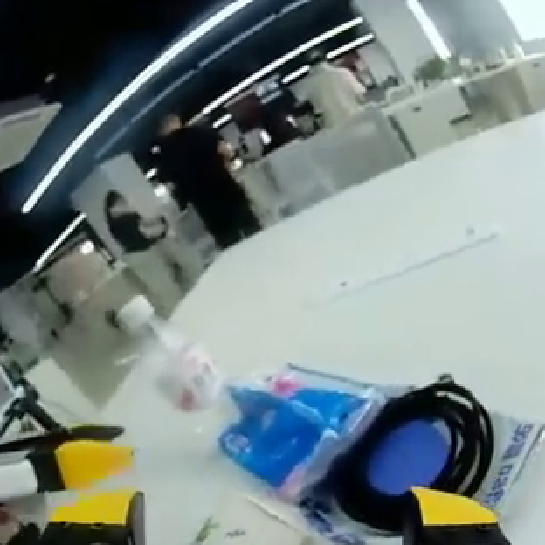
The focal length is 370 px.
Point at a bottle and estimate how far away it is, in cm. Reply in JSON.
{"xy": [184, 374], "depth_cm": 32.5}
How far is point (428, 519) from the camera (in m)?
0.092
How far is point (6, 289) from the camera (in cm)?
424.5
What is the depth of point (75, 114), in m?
3.281
